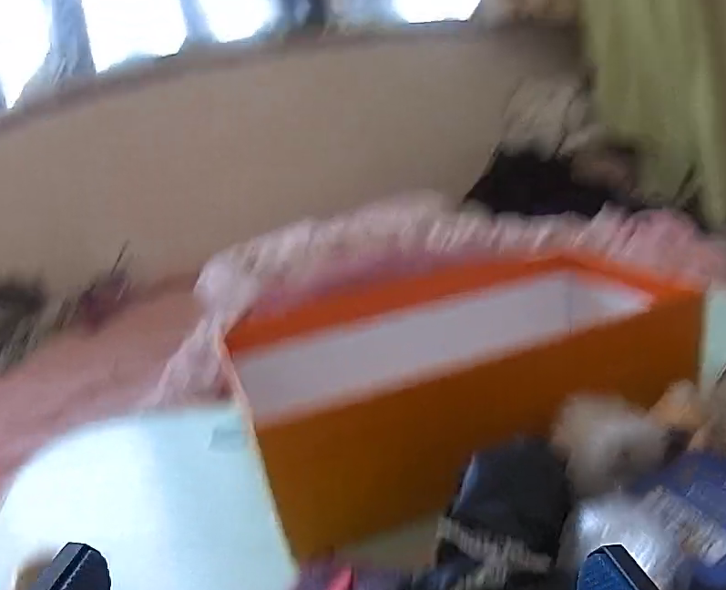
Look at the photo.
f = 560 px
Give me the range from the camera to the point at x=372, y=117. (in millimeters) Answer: 1351mm
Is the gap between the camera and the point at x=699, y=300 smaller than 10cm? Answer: nope
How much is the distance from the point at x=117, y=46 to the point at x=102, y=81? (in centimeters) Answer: 11cm
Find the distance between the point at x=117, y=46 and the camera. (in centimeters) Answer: 119cm
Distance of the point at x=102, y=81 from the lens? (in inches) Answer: 46in
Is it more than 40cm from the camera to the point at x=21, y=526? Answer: nope
